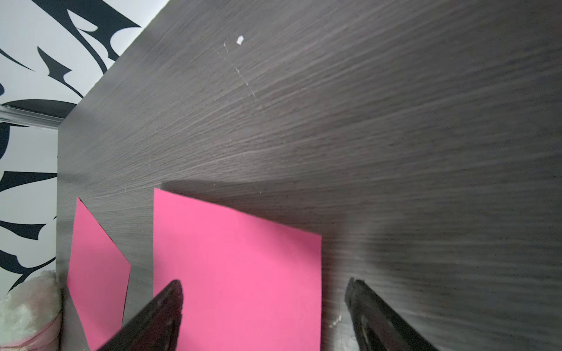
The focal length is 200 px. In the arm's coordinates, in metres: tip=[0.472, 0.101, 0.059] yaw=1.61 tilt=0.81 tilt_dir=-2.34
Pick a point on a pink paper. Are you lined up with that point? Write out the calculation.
Pink paper: at (244, 263)
Where the gripper would land, going straight down: (310, 265)
Offset right in the picture ≈ -0.055 m
Offset up in the picture ≈ -0.010 m
Picture right, in the arm's axes = (cos(yaw), sin(yaw)) = (cos(1.61), sin(1.61)) = (-0.039, 0.999)
Picture up, in the arm's axes = (-sin(yaw), cos(yaw)) = (-0.999, -0.039)
Move = offset right × picture right + offset up × picture up = -0.055 × (-0.039, 0.999) + (-0.010) × (-0.999, -0.039) = (0.012, -0.055) m
Target = tip + move = (0.472, 0.101) + (0.012, -0.055) = (0.484, 0.046) m
Distance to move = √(0.012² + (-0.055)²) = 0.056 m
Lined up (within 0.02 m)? 0.056 ≥ 0.02, so no
